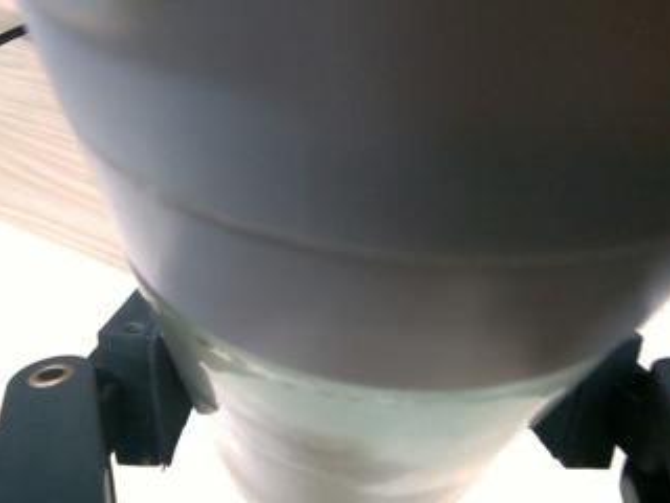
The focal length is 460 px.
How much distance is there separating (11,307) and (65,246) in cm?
4.5

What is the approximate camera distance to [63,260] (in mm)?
244

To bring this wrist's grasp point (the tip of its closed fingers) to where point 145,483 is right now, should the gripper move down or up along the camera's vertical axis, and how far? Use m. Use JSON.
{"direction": "down", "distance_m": 0.087}

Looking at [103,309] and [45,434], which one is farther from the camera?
[103,309]

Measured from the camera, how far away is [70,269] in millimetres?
240

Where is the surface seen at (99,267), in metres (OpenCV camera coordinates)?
(-0.131, 0.009, 0.244)

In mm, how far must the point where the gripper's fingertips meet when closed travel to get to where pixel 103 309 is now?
168

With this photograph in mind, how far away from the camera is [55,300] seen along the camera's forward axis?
225 millimetres

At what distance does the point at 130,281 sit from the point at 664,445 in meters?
0.238

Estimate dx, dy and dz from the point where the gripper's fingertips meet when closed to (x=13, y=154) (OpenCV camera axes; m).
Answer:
(-0.225, -0.074, 0.187)

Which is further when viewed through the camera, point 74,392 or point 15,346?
point 15,346

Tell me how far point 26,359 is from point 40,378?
0.174 meters

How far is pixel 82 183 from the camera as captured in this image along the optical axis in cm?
28.8

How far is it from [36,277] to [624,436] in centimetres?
26.1

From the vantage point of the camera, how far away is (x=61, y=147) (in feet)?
1.020

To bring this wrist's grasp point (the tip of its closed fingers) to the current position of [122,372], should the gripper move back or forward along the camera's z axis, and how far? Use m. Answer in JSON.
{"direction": "back", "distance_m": 0.043}

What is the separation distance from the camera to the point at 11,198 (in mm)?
272

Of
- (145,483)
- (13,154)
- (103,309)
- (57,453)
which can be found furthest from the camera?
(13,154)

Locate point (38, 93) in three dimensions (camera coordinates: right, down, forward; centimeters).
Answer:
(-24.1, -12.9, 35.2)

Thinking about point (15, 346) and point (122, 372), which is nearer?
point (122, 372)

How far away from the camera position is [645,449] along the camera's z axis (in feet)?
0.227

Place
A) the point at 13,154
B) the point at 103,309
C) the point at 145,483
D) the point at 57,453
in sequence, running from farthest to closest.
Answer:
1. the point at 13,154
2. the point at 103,309
3. the point at 145,483
4. the point at 57,453

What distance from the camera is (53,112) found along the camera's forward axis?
1.108 feet

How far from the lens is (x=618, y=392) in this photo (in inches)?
2.94

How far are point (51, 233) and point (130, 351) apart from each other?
232 millimetres

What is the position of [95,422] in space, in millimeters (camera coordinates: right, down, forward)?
(-30, 21, 55)
